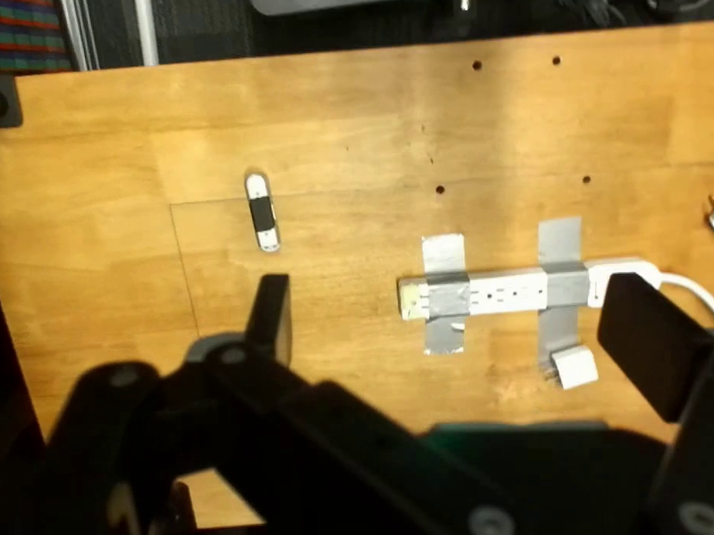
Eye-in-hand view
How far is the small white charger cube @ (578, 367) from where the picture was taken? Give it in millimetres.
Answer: Approximately 680 millimetres.
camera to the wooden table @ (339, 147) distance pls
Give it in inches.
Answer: Approximately 23.8 inches.
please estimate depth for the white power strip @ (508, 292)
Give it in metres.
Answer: Approximately 0.629 metres.
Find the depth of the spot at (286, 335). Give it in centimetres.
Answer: Approximately 14.8 centimetres.
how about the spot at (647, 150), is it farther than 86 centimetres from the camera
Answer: No.
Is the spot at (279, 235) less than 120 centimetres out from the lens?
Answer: Yes.
